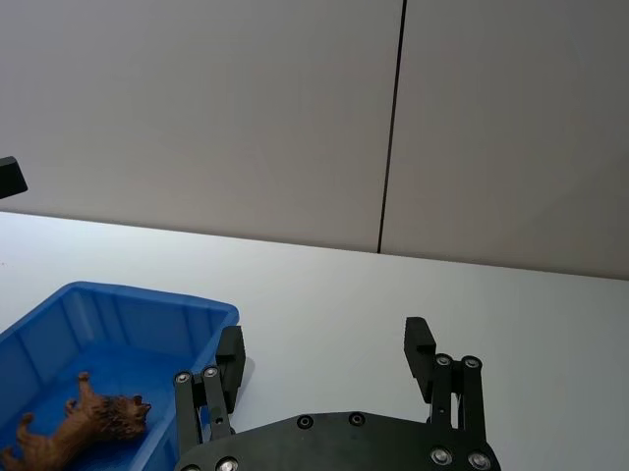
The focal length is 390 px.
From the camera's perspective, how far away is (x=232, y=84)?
0.50 metres

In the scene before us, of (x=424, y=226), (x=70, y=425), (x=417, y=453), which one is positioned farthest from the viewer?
(x=424, y=226)

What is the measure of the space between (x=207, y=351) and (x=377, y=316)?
22.1 cm

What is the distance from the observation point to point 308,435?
0.11m

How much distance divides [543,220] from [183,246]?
0.50m

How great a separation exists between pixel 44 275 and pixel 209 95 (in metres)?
0.33

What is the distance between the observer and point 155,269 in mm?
526

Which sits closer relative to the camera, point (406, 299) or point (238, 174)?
point (406, 299)

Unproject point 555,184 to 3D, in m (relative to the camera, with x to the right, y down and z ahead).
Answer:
(0.306, -0.064, 0.483)

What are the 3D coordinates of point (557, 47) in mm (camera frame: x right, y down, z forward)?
(266, -205, 416)

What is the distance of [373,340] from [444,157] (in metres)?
0.25

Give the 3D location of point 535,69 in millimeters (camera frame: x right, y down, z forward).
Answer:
(249, -187, 430)

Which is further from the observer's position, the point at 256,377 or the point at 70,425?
the point at 256,377

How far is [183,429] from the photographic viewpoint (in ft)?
0.42

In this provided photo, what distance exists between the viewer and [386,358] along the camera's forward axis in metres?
0.39

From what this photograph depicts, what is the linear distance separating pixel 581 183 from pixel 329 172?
31.6 centimetres

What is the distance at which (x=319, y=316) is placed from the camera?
448 mm

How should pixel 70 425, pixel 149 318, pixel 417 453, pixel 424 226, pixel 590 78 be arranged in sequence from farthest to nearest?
pixel 424 226, pixel 590 78, pixel 149 318, pixel 70 425, pixel 417 453

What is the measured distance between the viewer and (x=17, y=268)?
0.52 meters

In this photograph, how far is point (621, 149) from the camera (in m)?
0.45

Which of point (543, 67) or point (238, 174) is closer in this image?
point (543, 67)

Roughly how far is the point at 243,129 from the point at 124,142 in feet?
0.62

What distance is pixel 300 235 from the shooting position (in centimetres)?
59.1
